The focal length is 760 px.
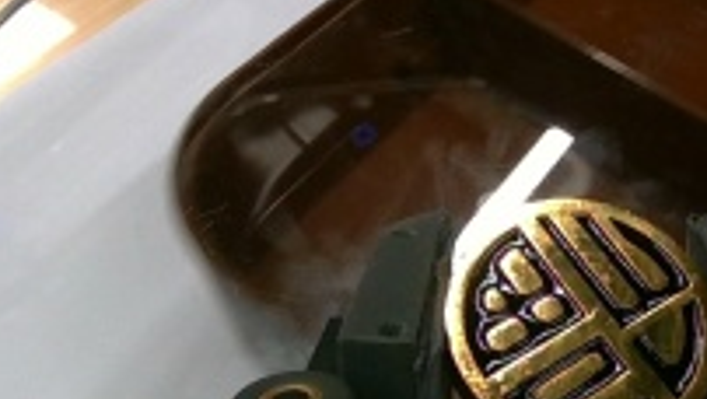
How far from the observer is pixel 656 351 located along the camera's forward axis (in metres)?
0.08

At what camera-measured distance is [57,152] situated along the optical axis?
11.50 inches

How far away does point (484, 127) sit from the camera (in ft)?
0.87

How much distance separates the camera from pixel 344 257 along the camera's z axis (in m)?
0.24

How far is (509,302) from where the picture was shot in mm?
86

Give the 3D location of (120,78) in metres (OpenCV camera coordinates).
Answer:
(-0.085, -0.045, 0.310)

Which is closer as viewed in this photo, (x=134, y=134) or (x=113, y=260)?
(x=113, y=260)

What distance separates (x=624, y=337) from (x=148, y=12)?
0.942 feet

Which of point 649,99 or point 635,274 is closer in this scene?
point 635,274

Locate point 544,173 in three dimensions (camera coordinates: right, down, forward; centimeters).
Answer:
(6.6, -0.9, 25.5)

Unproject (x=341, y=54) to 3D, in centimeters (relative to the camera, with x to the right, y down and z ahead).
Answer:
(-0.2, -4.5, 24.5)

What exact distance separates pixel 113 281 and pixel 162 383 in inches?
1.57

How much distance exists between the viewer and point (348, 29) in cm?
24.1

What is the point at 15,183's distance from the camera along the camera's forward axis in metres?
0.29

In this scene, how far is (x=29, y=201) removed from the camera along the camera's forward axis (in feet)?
0.92

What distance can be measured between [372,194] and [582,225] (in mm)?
168

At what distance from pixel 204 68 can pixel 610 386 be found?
0.836ft

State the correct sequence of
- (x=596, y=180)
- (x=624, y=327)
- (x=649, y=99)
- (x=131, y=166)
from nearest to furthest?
1. (x=624, y=327)
2. (x=649, y=99)
3. (x=596, y=180)
4. (x=131, y=166)

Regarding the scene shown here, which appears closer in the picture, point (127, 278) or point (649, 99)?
point (649, 99)

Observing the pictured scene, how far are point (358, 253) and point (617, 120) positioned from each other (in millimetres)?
94

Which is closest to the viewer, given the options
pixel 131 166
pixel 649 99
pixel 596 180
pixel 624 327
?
pixel 624 327

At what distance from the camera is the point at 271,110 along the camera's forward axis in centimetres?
23.5

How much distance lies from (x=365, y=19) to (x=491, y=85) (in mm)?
54
